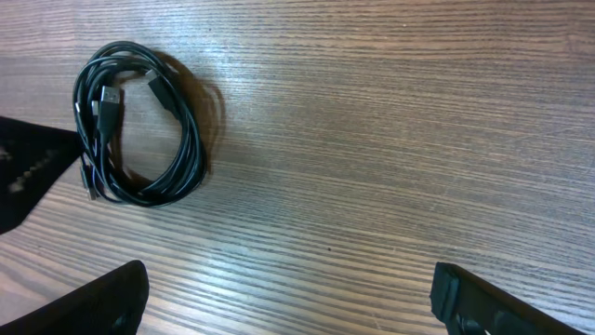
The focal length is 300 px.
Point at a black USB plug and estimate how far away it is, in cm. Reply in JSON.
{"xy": [108, 116], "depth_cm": 25.9}
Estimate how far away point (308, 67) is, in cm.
21.0
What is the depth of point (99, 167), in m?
0.261
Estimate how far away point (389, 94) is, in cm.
19.7
